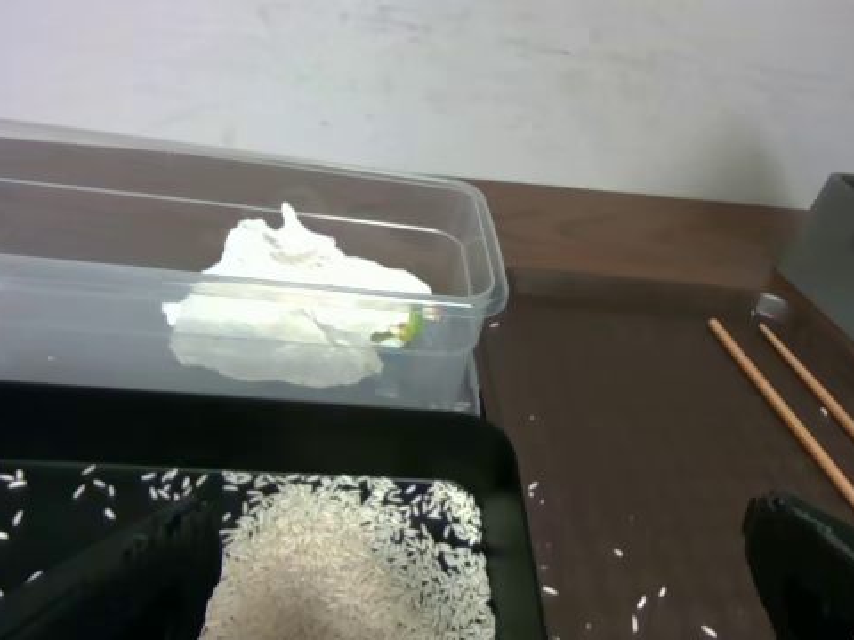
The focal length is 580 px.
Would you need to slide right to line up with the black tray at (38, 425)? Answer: No
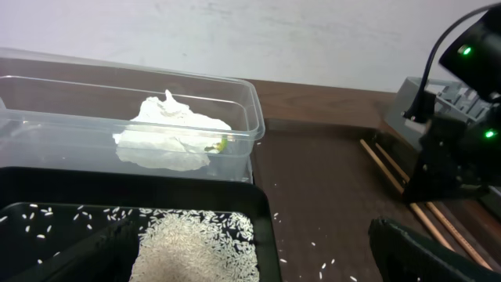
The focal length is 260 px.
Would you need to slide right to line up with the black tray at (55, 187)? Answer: No
